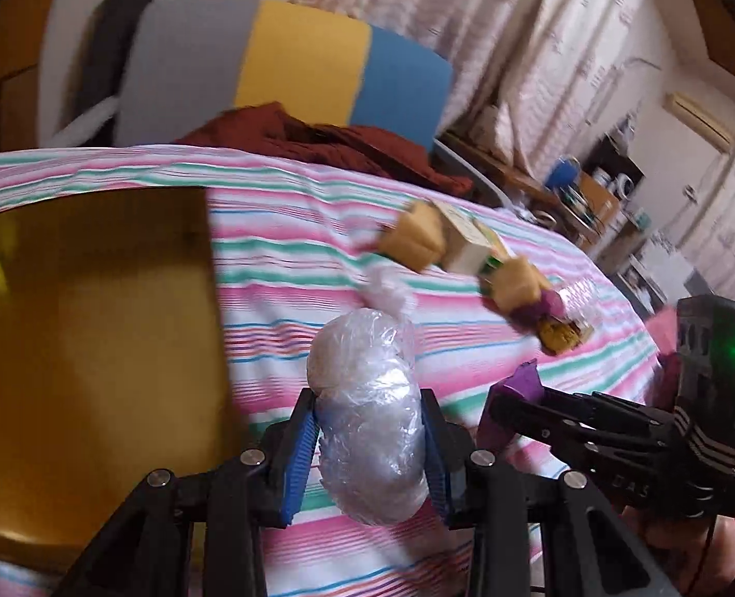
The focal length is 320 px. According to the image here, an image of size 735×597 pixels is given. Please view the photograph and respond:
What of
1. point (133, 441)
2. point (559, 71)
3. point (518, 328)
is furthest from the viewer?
point (559, 71)

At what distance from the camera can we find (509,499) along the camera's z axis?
0.059 meters

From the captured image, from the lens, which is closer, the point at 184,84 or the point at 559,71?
the point at 184,84

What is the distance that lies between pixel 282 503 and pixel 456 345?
0.242 m

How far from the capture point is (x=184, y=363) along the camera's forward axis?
0.600 feet

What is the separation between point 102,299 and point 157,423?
116 mm

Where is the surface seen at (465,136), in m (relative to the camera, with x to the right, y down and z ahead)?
(0.478, -0.796, 1.364)

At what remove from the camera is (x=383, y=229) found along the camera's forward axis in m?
0.394

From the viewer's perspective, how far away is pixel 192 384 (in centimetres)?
17.5

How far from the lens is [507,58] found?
3.402 ft

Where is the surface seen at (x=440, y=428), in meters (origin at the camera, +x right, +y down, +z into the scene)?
(0.023, 0.040, 0.092)

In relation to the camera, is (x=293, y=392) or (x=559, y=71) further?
(x=559, y=71)

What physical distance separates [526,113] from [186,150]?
1541mm

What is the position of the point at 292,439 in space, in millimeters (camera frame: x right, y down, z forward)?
(-22, 41, 85)

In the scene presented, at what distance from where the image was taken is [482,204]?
3.125 ft

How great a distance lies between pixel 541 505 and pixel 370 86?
1129mm

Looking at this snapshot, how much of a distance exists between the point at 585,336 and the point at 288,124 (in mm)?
668

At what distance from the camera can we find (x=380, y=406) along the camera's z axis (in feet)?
0.319

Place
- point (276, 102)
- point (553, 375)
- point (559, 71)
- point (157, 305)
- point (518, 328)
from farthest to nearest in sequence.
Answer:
point (559, 71) > point (276, 102) > point (518, 328) > point (553, 375) > point (157, 305)

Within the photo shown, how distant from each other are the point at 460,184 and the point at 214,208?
68.0cm

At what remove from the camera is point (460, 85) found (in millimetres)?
1094

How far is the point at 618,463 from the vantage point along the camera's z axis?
0.094 m

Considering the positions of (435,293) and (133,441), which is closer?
(133,441)
